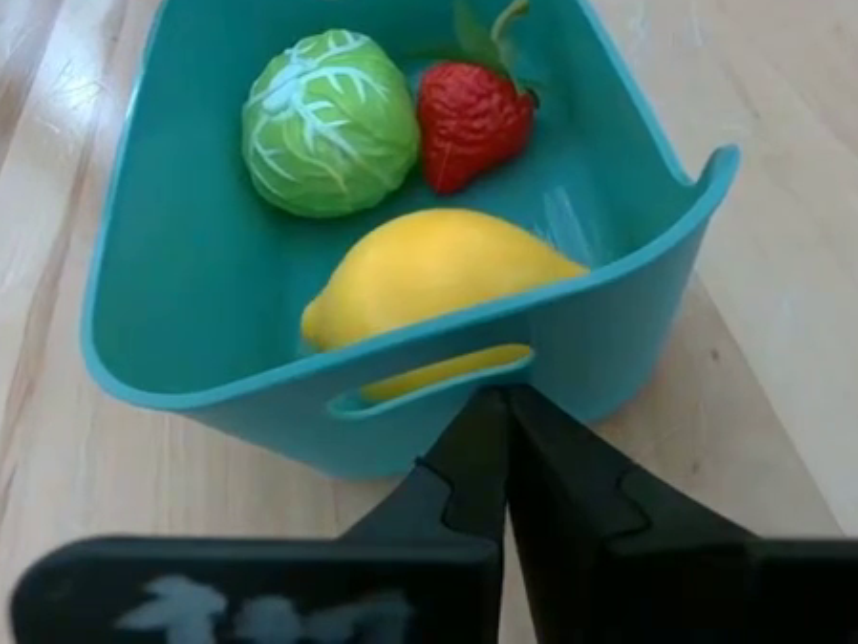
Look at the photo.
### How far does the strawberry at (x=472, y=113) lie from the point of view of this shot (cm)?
approx. 15.9 cm

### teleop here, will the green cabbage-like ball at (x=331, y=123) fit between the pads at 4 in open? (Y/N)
Y

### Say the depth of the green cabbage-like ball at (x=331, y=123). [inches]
approx. 6.0 in

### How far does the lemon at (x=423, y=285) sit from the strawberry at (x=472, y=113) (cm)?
approx. 6.3 cm

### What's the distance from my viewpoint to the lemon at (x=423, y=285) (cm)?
approx. 11.7 cm

